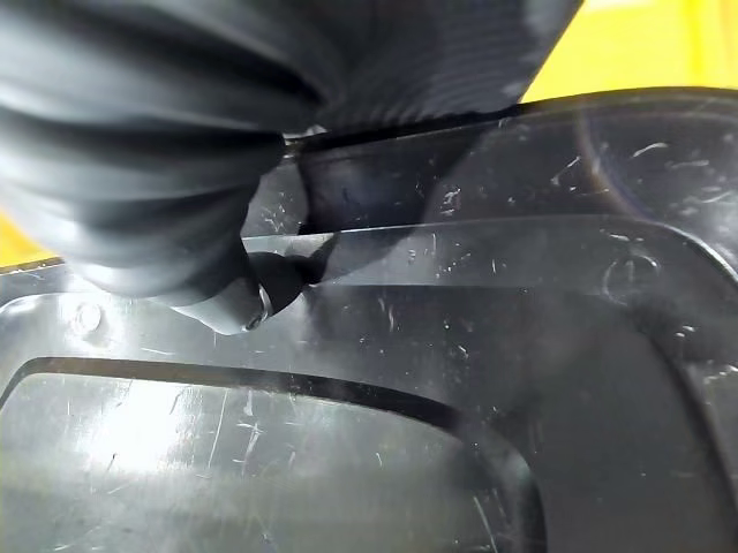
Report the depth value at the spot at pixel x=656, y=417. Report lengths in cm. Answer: About 9.7 cm.
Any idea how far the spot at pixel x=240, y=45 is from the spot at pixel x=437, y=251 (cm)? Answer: Estimated: 7.9 cm.
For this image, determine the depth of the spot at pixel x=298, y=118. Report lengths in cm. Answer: Looks like 6.5 cm.
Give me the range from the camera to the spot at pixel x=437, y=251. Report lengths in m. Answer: About 0.113 m.
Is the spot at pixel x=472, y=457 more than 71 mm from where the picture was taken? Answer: Yes.
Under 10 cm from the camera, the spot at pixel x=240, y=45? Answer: Yes.
